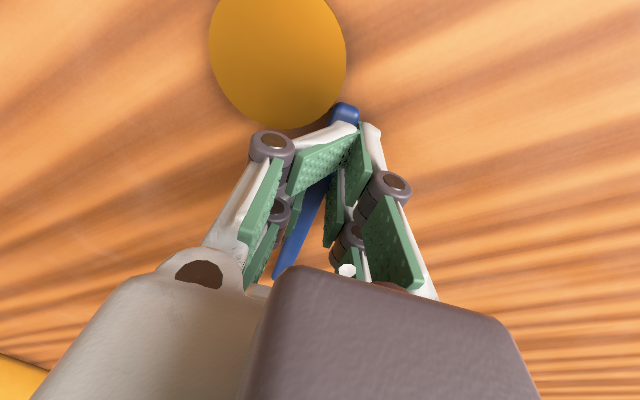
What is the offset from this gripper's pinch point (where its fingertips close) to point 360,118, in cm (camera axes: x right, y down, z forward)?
(1.8, -2.8, 0.0)

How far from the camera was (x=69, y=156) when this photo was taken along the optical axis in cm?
16.7

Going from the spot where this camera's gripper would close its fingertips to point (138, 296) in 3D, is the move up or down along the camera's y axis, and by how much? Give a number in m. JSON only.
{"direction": "down", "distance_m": 0.030}

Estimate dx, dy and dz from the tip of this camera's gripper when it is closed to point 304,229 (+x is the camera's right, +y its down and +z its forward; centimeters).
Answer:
(-1.4, 3.5, 4.2)

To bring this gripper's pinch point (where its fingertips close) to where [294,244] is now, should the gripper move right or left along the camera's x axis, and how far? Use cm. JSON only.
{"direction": "left", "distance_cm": 2.2}

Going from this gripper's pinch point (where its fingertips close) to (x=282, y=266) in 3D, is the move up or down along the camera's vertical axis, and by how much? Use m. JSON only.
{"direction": "down", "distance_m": 0.067}

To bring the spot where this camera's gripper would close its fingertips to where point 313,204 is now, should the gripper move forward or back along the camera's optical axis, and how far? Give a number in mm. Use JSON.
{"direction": "forward", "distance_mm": 27}

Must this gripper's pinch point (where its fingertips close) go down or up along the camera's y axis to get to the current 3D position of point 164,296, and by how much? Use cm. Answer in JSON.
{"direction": "down", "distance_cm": 3.0}

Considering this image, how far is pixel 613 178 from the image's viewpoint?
0.146 metres

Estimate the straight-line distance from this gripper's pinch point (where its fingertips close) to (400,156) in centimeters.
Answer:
4.5

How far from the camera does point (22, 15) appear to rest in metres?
0.118

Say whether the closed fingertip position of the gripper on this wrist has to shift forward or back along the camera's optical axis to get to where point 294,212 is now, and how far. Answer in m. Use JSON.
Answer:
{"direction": "back", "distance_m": 0.019}

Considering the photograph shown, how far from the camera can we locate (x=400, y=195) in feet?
0.302

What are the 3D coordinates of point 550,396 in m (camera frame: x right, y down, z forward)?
(0.326, 0.278, 0.368)

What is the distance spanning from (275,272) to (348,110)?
144mm

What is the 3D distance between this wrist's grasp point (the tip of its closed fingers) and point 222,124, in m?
0.064

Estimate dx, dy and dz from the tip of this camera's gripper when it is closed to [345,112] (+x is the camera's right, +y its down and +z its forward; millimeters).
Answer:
(9, -27, -11)

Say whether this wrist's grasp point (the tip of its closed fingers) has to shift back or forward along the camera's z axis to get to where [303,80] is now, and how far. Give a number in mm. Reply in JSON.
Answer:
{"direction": "back", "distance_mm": 18}
